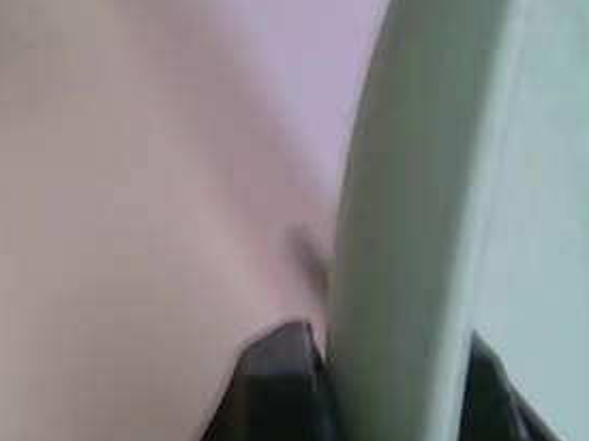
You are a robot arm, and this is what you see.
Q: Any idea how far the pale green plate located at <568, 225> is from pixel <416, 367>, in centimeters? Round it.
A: 14 centimeters
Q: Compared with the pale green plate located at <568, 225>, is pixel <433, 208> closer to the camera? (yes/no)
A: yes
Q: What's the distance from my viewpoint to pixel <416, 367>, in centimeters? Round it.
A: 7 centimeters
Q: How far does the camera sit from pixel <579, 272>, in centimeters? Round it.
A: 19 centimeters
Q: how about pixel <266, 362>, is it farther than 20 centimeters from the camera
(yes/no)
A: no
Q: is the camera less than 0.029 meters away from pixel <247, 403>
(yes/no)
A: no
